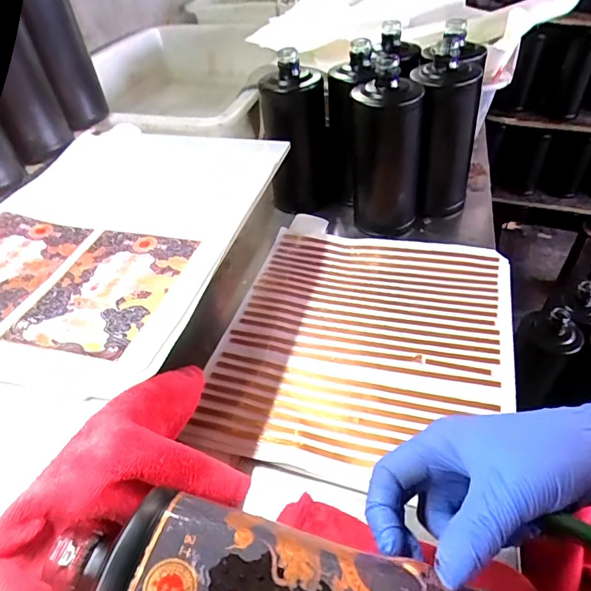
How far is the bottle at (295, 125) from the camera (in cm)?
64.0
